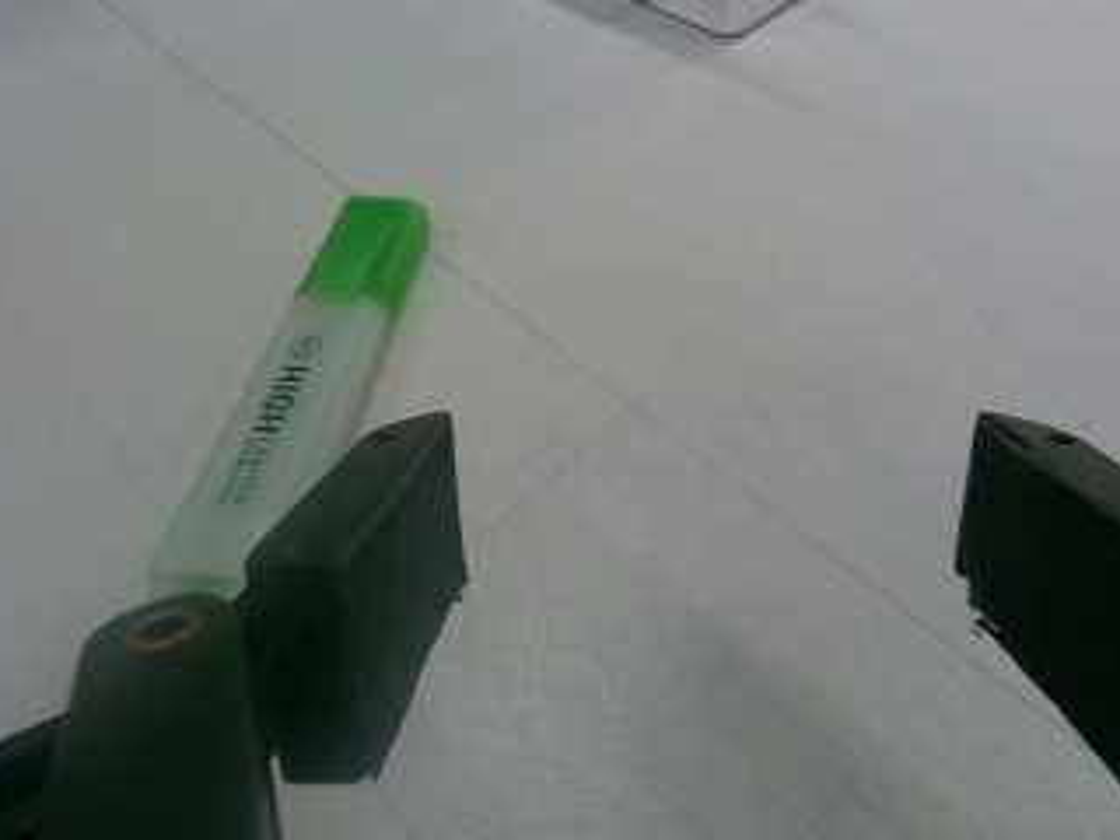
**Question:** In a left-right mirrored copy of this photo, which side shows the green cap located at column 372, row 246, right or left?
**Answer:** right

**Question:** Measuring sideways from the green cap located at column 372, row 246, which edge of the frame, right or left, could a ruler reach only in the longest distance?
**Answer:** right

